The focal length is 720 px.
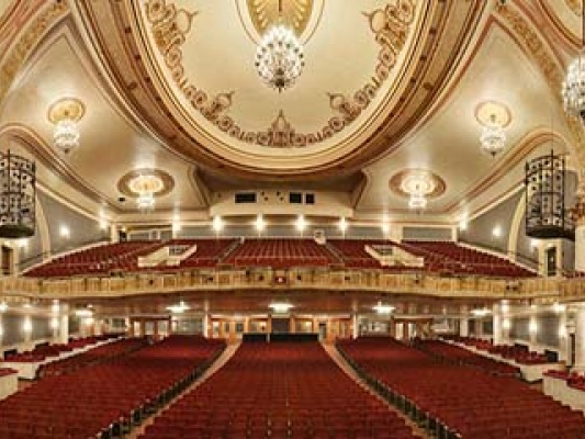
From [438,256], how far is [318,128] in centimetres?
593

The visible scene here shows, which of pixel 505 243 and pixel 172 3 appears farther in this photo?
pixel 505 243

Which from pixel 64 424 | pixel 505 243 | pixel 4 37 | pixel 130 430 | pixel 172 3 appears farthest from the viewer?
pixel 505 243

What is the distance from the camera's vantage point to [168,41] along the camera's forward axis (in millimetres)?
19814

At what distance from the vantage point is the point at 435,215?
28722 mm

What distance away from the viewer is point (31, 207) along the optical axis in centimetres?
2041

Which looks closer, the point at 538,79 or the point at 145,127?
the point at 538,79

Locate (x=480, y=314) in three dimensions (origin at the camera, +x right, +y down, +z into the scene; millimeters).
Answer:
(6609, 3344, 25537)

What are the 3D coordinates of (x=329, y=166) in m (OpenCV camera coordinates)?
(1.29, -1.84, 24.90)

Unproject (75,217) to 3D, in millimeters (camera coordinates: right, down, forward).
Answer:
(-7715, -58, 25467)

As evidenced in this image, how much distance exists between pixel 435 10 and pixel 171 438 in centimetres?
1231

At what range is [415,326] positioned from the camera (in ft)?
91.3

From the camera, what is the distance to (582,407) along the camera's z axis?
11.2 metres

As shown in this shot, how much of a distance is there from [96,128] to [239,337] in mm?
9793

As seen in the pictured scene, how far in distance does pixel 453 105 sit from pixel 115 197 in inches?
505

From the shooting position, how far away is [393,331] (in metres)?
27.4

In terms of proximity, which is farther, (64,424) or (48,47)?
(48,47)

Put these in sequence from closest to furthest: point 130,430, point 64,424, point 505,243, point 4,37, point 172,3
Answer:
point 64,424 < point 130,430 < point 4,37 < point 172,3 < point 505,243

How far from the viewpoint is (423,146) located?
74.9 ft

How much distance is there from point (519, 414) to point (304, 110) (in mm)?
15369

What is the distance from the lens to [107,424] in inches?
356

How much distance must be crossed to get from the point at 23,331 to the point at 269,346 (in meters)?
7.58

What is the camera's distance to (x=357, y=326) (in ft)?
88.2
